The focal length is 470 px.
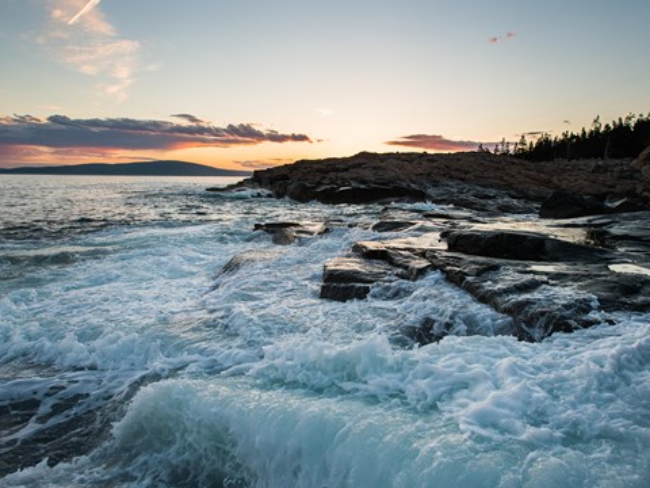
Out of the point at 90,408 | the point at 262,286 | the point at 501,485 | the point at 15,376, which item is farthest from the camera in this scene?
the point at 262,286

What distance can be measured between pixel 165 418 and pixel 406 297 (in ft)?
13.4

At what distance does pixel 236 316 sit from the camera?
25.2 ft

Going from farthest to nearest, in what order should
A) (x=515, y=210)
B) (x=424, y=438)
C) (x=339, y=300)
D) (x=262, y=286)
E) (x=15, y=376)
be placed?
(x=515, y=210) > (x=262, y=286) > (x=339, y=300) > (x=15, y=376) > (x=424, y=438)

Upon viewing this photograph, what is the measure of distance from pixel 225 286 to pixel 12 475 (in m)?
5.80

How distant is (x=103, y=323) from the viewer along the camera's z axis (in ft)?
26.5

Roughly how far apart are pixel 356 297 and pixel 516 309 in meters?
2.83

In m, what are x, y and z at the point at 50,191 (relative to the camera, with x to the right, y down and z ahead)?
(-31.06, -5.93, 55.08)

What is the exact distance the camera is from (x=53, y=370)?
659 centimetres

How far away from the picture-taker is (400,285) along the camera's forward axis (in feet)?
26.1

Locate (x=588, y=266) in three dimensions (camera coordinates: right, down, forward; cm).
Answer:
(452, 38, 777)

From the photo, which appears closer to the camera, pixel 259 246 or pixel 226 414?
pixel 226 414

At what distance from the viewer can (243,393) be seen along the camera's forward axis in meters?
4.90

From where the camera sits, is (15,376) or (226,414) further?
(15,376)

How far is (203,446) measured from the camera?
173 inches

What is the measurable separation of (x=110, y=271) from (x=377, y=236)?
278 inches

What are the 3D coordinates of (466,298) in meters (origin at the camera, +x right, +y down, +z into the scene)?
(2.10, 0.81, 6.82)

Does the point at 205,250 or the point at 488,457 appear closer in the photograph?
the point at 488,457

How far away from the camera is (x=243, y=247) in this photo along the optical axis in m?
16.0

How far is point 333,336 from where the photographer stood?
6254 mm

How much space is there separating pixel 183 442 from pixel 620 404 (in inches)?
156

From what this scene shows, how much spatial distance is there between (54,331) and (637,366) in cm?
825

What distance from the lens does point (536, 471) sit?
316cm
